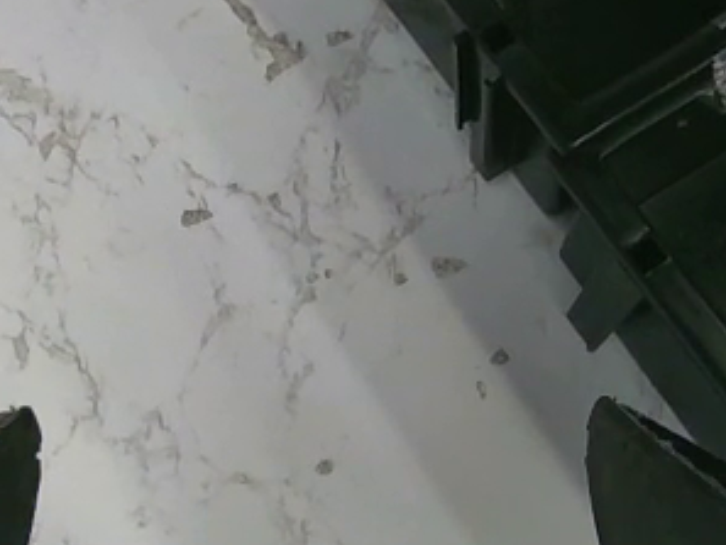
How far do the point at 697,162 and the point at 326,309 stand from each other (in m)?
0.13

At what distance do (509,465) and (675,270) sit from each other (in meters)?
0.10

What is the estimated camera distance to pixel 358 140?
32.4 centimetres

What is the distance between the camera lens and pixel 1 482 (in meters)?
0.13

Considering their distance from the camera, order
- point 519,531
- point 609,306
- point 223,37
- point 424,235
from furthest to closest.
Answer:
point 223,37 > point 424,235 > point 519,531 > point 609,306

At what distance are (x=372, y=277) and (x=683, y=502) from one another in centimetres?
20.5

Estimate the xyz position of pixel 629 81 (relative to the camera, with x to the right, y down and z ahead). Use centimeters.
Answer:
(6.3, -4.5, 23.1)

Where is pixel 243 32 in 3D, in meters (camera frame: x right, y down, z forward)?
(-0.042, -0.084, 0.339)

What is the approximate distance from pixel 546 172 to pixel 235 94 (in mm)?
113

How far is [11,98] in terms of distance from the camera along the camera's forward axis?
33.9 centimetres

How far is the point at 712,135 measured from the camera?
0.993ft

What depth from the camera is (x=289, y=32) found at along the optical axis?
0.34 meters

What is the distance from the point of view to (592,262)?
27.8 cm

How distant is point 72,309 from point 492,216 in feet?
0.47

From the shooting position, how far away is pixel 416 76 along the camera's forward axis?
329mm

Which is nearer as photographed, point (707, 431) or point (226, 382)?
point (707, 431)

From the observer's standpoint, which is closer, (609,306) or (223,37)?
(609,306)

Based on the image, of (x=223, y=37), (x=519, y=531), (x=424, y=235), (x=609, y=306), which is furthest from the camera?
(x=223, y=37)

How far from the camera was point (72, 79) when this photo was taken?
0.34m

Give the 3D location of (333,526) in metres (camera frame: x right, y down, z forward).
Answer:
(-0.009, 0.078, 0.291)

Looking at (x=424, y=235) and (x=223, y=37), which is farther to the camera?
(x=223, y=37)

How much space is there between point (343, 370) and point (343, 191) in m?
0.06

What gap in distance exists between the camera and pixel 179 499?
0.971ft
